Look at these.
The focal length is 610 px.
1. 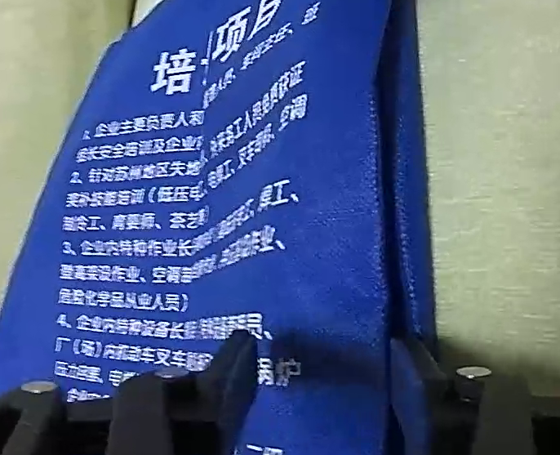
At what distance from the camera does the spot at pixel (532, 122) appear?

approx. 14.6 centimetres

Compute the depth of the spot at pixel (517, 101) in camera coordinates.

approx. 15.1 centimetres

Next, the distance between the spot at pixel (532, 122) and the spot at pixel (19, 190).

approx. 54.5 centimetres

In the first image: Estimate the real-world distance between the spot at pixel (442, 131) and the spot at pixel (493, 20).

approx. 3.7 centimetres

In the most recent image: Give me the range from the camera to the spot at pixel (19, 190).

approx. 57.9 centimetres

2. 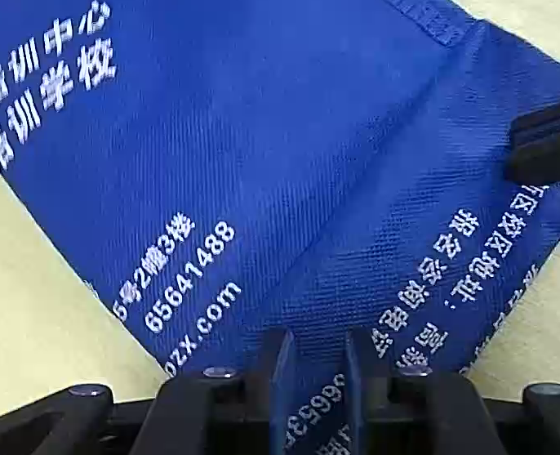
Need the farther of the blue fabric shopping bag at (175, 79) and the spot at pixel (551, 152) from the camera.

the blue fabric shopping bag at (175, 79)

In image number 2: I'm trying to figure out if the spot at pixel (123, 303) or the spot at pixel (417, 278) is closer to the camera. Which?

the spot at pixel (417, 278)

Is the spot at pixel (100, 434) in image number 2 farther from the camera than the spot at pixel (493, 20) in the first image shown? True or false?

false

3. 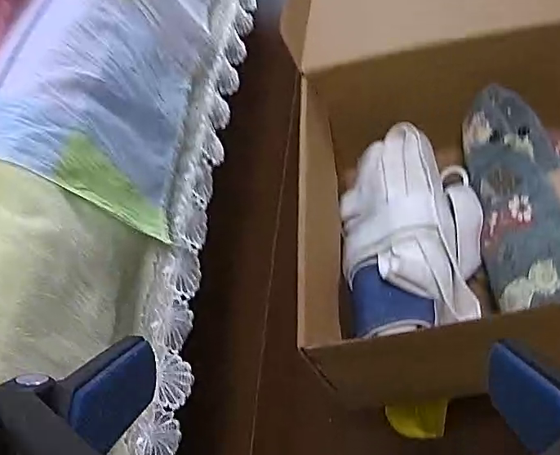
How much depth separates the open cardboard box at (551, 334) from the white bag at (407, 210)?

approx. 11.7 centimetres

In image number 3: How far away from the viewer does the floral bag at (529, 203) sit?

approx. 43.9 centimetres

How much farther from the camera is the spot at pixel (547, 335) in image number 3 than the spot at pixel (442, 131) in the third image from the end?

18.1 centimetres

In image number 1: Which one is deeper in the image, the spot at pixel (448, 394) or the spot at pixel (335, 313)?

the spot at pixel (335, 313)

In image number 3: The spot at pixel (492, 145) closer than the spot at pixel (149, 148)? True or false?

true

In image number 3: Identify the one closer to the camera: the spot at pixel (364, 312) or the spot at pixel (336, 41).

the spot at pixel (364, 312)

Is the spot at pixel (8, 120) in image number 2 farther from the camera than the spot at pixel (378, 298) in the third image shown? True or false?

false

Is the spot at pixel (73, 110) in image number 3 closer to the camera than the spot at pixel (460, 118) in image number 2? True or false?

false

